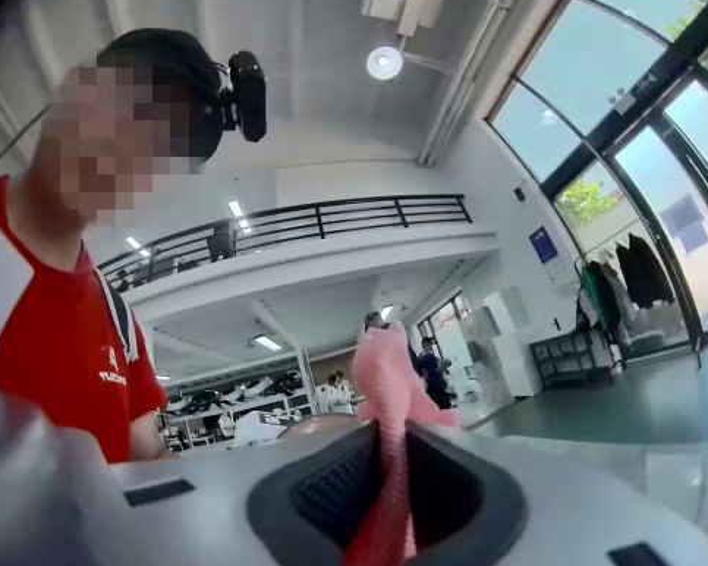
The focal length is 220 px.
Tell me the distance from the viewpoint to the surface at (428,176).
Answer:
roughly 421.5 centimeters
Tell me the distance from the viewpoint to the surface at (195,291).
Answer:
roughly 271.0 centimeters
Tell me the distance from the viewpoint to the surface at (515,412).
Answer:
roughly 216.7 centimeters
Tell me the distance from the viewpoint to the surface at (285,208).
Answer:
roughly 350.3 centimeters
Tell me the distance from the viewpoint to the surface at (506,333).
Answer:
roughly 280.6 centimeters
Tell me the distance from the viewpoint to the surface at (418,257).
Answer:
roughly 305.0 centimeters
